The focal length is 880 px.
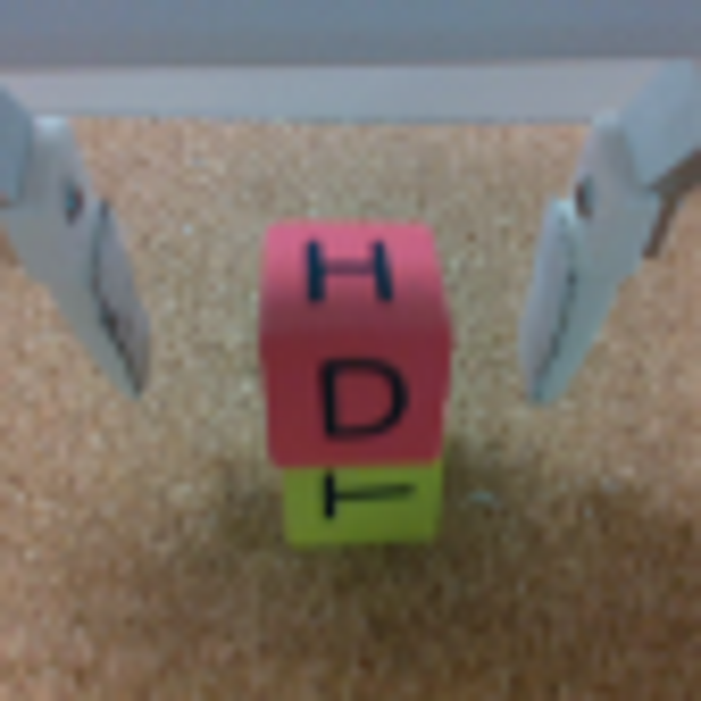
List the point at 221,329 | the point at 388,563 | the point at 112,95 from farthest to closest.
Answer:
the point at 112,95
the point at 221,329
the point at 388,563

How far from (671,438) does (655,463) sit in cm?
1.1

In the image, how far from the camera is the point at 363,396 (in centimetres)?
16.1

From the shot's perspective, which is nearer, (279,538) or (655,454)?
(279,538)

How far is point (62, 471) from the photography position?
0.217m

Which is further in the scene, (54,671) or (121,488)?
(121,488)

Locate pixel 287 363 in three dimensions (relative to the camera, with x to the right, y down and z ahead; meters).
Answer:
(-0.013, 0.002, 0.155)

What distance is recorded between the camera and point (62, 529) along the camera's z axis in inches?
8.00

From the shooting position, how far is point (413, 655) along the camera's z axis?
0.593ft

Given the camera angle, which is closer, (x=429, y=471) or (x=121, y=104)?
(x=429, y=471)

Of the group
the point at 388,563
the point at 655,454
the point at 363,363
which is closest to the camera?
the point at 363,363

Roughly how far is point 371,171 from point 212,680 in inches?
8.36

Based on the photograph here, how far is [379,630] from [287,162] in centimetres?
20.6

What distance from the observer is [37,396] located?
237mm

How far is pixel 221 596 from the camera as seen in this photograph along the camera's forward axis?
19.0 cm

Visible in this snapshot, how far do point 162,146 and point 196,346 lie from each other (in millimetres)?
127

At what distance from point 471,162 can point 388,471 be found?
18.8cm

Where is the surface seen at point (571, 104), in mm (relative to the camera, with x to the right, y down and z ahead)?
(89, -104, 370)

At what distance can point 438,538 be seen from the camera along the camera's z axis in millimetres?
203

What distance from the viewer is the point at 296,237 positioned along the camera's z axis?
0.172 metres

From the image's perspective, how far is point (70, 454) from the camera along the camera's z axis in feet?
0.726

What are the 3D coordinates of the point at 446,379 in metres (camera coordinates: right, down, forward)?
(0.016, 0.005, 0.160)
